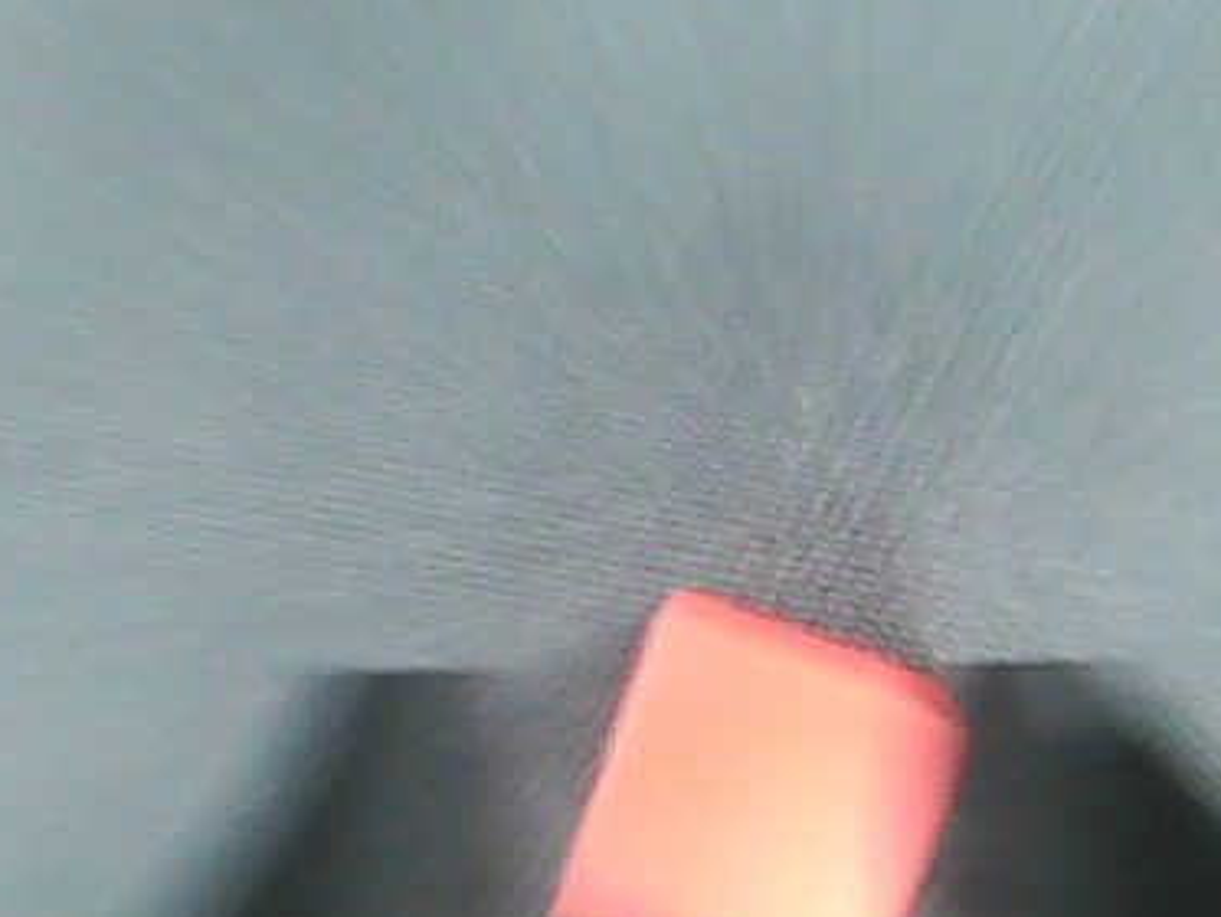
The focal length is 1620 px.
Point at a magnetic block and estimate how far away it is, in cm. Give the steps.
Pixel: (767, 810)
Edges: (604, 758), (925, 873)
Apparent size = √((925 - 604)² + (873 - 758)²) = 341 px
True size ≈ 3.7 cm
Depth = focal length × true size / apparent size = 1620 × 3.7 / 341 = 17.6 cm
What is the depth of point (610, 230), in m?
0.214
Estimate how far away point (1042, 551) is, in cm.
20.9
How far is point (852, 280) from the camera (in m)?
0.213
